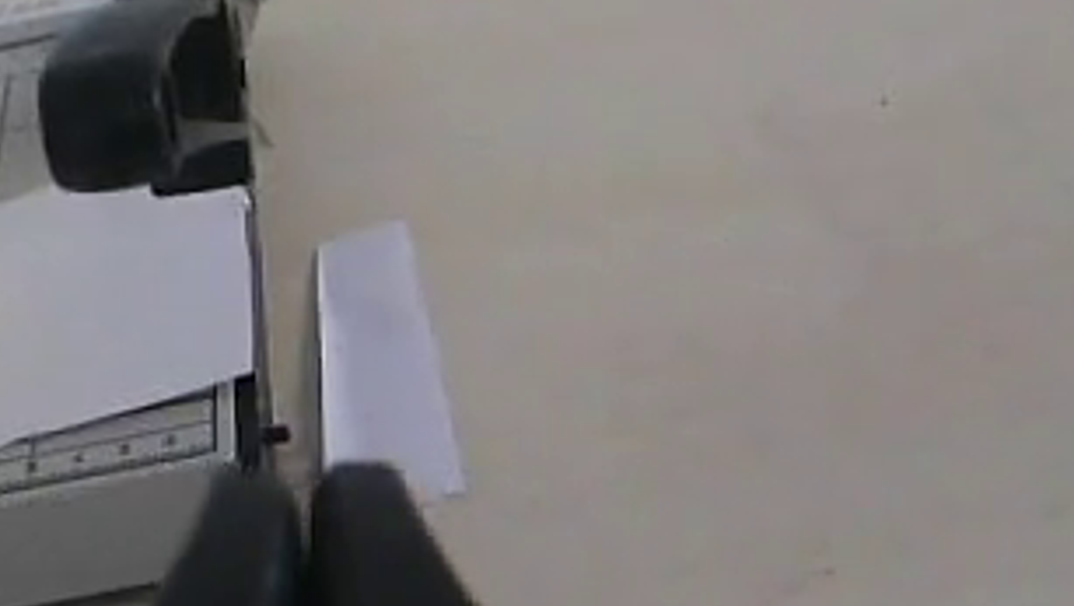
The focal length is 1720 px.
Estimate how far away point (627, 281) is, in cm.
43.9
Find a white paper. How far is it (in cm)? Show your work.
Pixel: (386, 411)
Opposite edges: (322, 380), (439, 356)
Span in pixels = sqrt((439 - 322)**2 + (380 - 356)**2) = 119 px
Actual span ~ 3.0 cm
Depth = focal length * actual span / span in pixels = 1720 * 3.0 / 119 = 43.4 cm
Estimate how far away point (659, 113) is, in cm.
50.0
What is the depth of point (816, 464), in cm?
37.6
